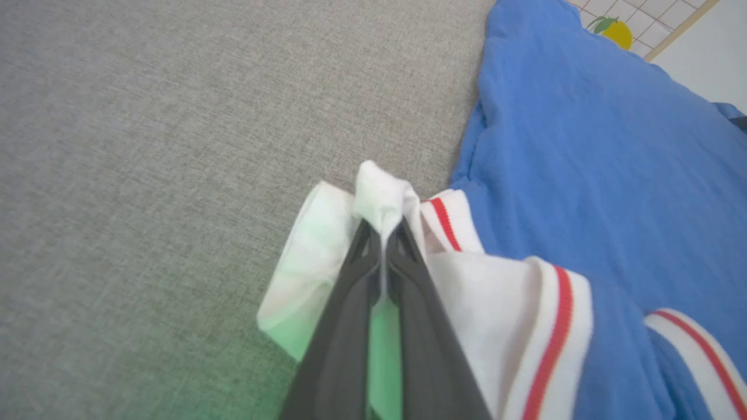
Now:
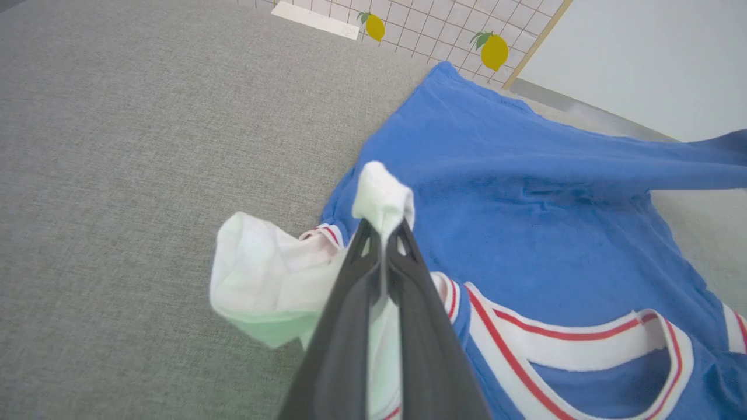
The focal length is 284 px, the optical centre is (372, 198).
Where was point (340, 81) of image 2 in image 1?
[479, 18]
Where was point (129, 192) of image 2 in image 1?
[223, 96]
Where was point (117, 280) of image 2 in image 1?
[194, 203]
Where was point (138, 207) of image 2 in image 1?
[232, 116]
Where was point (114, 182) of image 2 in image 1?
[207, 81]
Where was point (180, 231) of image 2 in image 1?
[281, 157]
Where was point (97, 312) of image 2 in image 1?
[162, 241]
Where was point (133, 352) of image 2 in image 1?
[200, 307]
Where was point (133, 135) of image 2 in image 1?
[237, 31]
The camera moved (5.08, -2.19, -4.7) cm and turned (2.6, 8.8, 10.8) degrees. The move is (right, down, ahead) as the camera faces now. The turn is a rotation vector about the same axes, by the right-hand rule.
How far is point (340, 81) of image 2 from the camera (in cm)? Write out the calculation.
In image 1: (479, 18)
Lens distortion: small
Corrected for the turn = (479, 18) rotated by (-2.6, -8.8, -10.8) degrees = (398, 30)
Parallax in x = 398 - 340 = 58 px
Pixels from centre = 398 - 372 = 26 px
Depth = (focal length × move right - pixels from centre × move ahead) / parallax = (284 × 5.08 - 26 × (-4.7)) / 58 = (1442.72 - (-122.2)) / 58 = 1564.92 / 58 = 27.0 cm
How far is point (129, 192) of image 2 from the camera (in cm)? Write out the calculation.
In image 1: (223, 96)
Lens distortion: small
Corrected for the turn = (223, 96) rotated by (-2.6, -8.8, -10.8) degrees = (147, 137)
Parallax in y = 137 - 192 = -55 px
Pixels from centre = 137 - 198 = -61 px
Depth = (focal length × move down - pixels from centre × move ahead) / parallax = (284 × (-2.19) - (-61) × (-4.7)) / (-55) = (-621.96 - 286.7) / (-55) = -908.66 / (-55) = 16.5 cm
